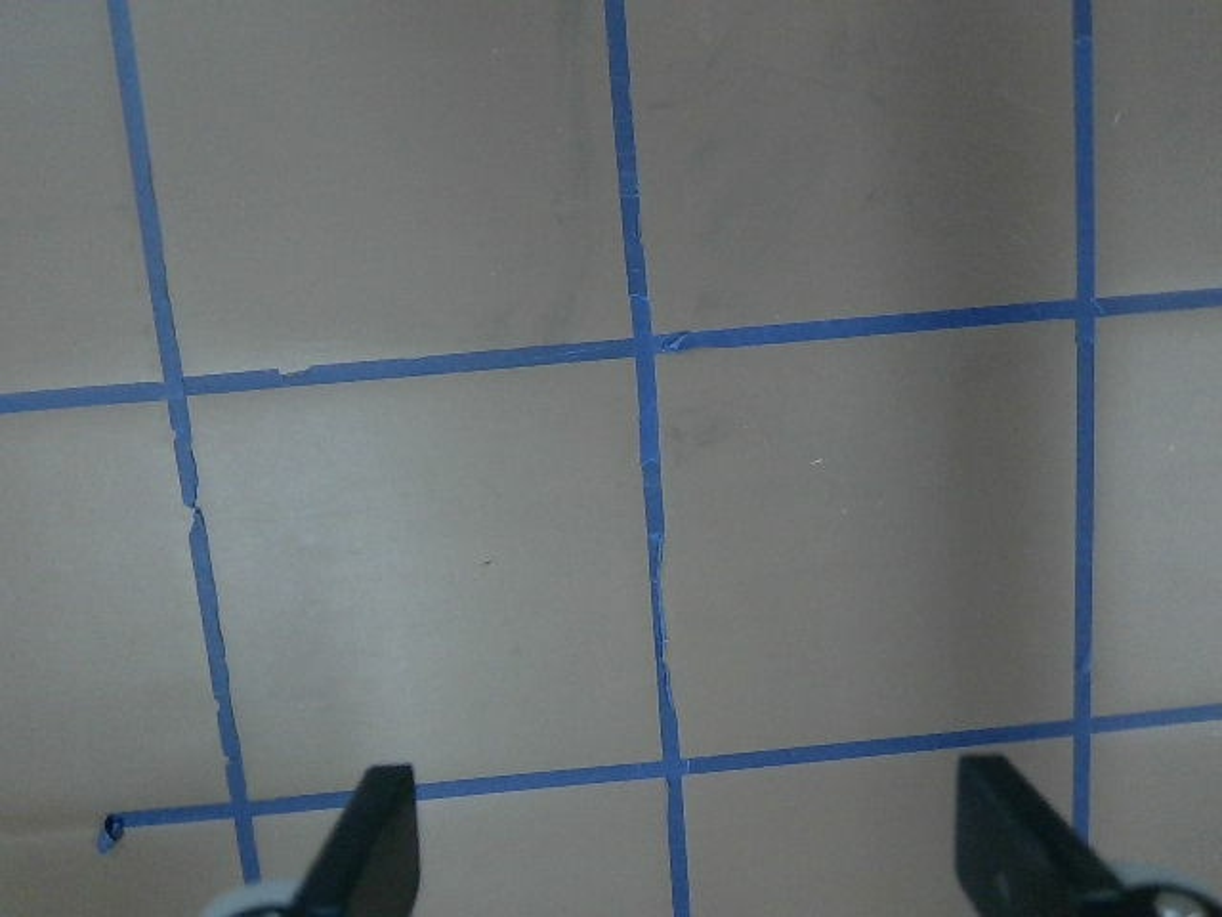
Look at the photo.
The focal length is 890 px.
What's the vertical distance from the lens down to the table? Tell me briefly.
It's 18in up.
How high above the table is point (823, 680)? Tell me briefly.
It's 0in up.
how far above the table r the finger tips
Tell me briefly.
The tips are 13in up.
